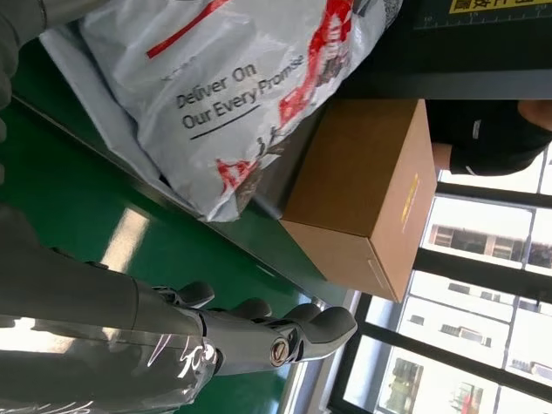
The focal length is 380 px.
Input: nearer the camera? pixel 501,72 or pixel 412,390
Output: pixel 501,72
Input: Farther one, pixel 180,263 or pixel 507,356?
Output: pixel 507,356
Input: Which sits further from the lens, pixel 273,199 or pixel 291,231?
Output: pixel 291,231
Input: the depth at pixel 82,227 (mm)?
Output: 277mm
